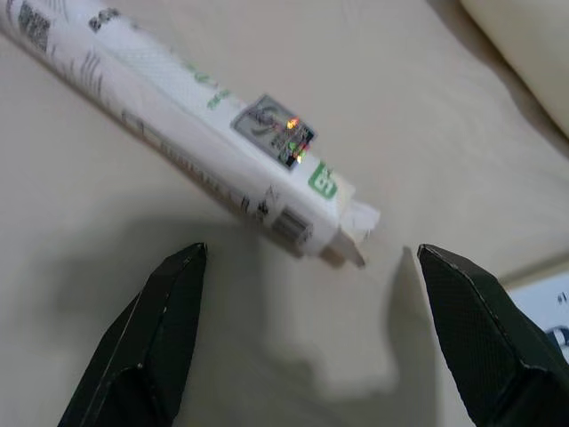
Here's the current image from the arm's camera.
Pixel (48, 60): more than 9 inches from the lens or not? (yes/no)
No
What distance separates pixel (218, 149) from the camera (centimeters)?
9.6
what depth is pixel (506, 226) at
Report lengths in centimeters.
12.9
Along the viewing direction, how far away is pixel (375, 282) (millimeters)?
115
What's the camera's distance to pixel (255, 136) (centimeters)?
9.8
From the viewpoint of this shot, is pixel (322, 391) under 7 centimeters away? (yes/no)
No
